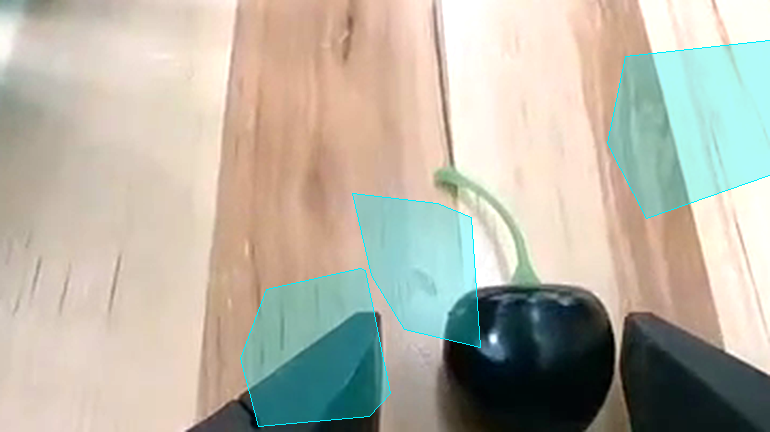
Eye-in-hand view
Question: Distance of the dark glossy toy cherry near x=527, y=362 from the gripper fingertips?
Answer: 1.1 cm.

